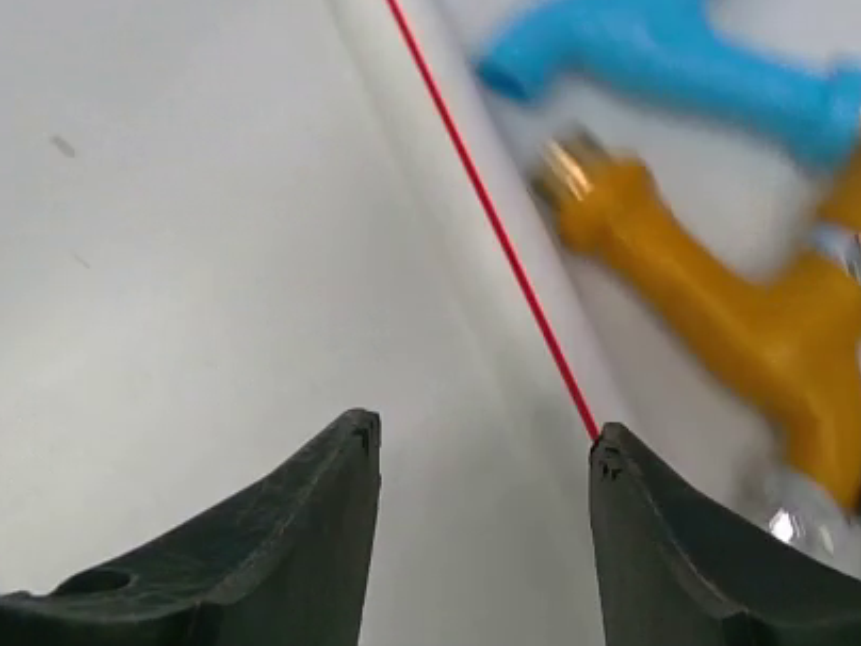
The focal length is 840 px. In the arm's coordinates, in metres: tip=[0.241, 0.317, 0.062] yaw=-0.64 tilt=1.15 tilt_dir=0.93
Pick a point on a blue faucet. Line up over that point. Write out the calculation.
Blue faucet: at (631, 28)
Going straight down, the gripper lands at: (480, 470)
Gap right in the picture: about 0.036 m
Gap up in the picture: about 0.108 m
Picture right, in the arm's axes = (cos(yaw), sin(yaw)) = (cos(-0.64), sin(-0.64)) = (0.802, -0.597)
Picture up, in the arm's axes = (-sin(yaw), cos(yaw)) = (0.597, 0.802)
Move = gap right * picture right + gap up * picture up = 0.036 * (0.802, -0.597) + 0.108 * (0.597, 0.802) = (0.093, 0.065) m
Target = tip + move = (0.241, 0.317) + (0.093, 0.065) = (0.334, 0.382) m
Length of the move = sqrt(0.093^2 + 0.065^2) = 0.113 m
Lined up to begin with (within 0.02 m)? 0.113 >= 0.02, so no
